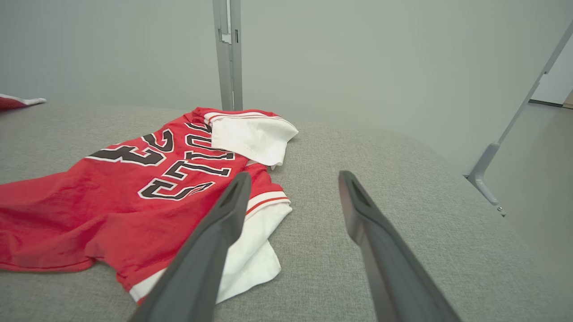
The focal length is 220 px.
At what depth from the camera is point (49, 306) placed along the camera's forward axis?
15.5cm

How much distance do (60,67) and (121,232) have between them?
84.5cm

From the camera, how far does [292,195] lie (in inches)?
10.54

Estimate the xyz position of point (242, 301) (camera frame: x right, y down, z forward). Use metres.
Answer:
(-0.034, 0.112, 0.173)

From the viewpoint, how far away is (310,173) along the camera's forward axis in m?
0.306

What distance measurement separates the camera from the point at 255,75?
0.695 metres

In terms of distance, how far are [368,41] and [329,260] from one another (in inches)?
25.49

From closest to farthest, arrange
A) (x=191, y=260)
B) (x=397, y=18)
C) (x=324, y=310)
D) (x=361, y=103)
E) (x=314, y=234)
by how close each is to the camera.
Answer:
1. (x=191, y=260)
2. (x=324, y=310)
3. (x=314, y=234)
4. (x=397, y=18)
5. (x=361, y=103)

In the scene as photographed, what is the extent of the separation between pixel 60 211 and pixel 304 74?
64.7 centimetres

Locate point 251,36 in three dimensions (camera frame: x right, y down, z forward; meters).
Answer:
(-0.099, -0.358, 0.634)

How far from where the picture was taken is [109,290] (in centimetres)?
17.0

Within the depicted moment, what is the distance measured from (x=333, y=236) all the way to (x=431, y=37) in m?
0.703

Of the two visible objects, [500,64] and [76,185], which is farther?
[500,64]

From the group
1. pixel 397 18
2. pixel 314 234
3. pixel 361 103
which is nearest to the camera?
pixel 314 234

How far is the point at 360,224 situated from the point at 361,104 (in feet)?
2.390

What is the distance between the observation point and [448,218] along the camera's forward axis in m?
0.269

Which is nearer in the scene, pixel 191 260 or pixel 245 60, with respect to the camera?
pixel 191 260

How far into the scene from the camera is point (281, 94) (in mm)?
724

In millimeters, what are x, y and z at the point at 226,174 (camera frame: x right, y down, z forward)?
(-66, 16, 248)

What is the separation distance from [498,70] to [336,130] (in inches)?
26.24

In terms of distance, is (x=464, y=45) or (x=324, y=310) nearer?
(x=324, y=310)

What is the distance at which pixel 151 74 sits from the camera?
0.681 meters

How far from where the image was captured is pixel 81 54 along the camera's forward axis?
64.6cm
